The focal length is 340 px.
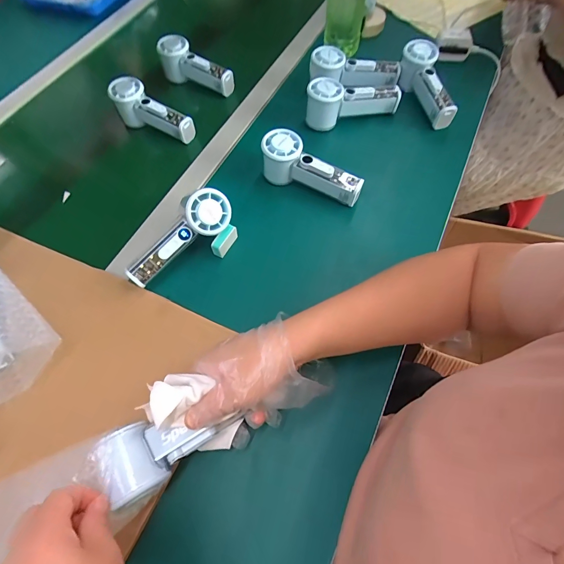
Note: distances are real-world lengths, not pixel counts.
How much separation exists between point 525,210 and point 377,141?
1.853 ft

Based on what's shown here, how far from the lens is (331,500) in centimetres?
36.6

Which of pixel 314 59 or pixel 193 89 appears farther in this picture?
pixel 193 89

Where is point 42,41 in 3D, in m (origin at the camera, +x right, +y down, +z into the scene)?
(-0.575, -0.579, 0.824)

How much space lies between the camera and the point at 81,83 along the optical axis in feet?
3.204

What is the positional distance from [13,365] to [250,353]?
29.2 cm

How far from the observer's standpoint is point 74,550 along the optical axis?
22.5cm

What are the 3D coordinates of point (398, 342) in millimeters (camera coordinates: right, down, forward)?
(122, 63, 359)

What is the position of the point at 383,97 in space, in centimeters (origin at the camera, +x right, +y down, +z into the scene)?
(16.2, -29.4, 54.6)

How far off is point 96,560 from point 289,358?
0.613 feet

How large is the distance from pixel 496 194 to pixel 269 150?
66.5cm

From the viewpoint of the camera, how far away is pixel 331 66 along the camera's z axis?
0.545m

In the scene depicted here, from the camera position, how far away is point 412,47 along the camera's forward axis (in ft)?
1.848

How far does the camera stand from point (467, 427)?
0.225 m

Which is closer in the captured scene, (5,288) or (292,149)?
(5,288)

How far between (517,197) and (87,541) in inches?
40.07

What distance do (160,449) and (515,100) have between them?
936 mm

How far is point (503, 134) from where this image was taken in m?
0.757

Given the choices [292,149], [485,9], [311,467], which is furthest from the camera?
[485,9]

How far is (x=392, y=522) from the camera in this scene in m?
0.227

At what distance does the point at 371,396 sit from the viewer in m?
0.379

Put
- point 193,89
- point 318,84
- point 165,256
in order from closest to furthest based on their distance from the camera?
point 165,256
point 318,84
point 193,89

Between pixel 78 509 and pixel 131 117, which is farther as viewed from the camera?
pixel 131 117
